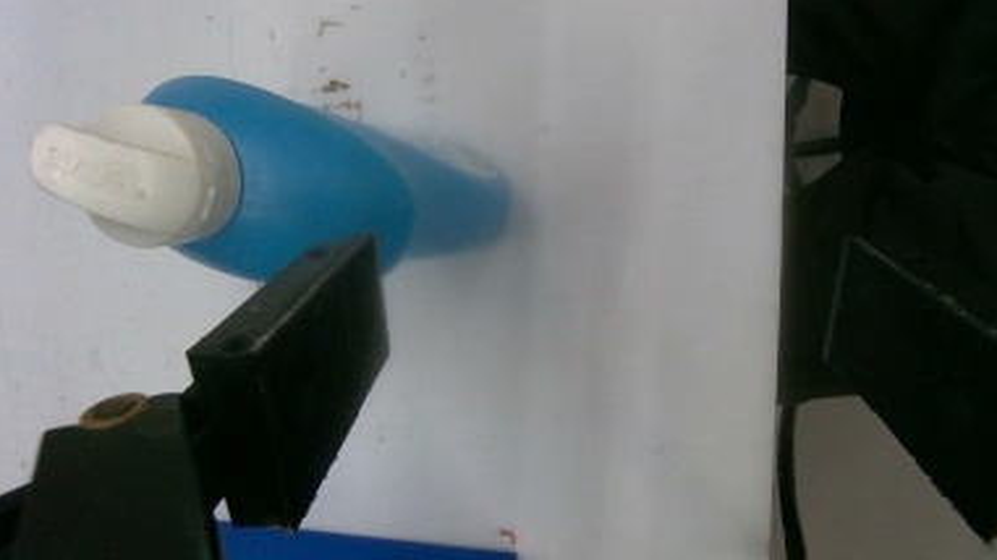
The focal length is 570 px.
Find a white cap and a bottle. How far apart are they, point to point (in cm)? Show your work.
White cap: at (142, 166), depth: about 12.1 cm
Bottle: at (215, 171), depth: about 13.0 cm
Difference in the image plane: about 1.0 cm
Depth difference = 13.0 - 12.1 = 0.9 cm
Total distance = sqrt(difference in the image plane^2 + depth difference^2) = sqrt(1.0^2 + 0.9^2) = 1.3 cm
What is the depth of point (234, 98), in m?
0.146
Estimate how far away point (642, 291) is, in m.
0.304
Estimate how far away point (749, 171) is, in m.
0.290
